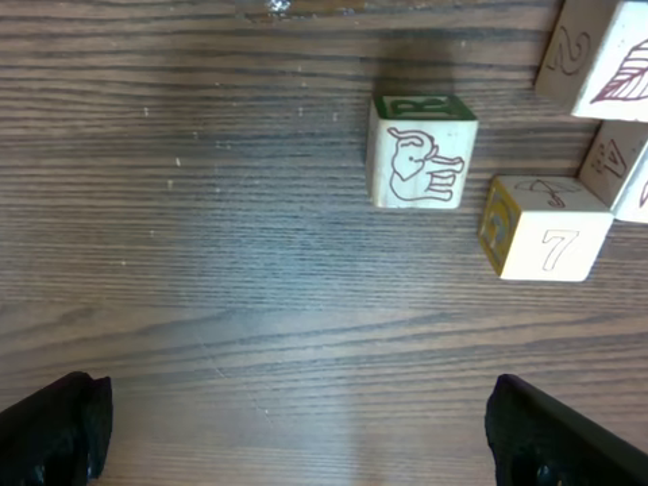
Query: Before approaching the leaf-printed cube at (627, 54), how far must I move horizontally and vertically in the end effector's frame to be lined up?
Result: Right 9.4 cm / up 6.7 cm
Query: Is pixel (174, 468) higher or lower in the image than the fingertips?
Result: Lower
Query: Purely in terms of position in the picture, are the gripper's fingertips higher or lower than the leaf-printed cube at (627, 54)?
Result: Lower
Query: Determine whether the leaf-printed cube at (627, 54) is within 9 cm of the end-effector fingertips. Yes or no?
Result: No
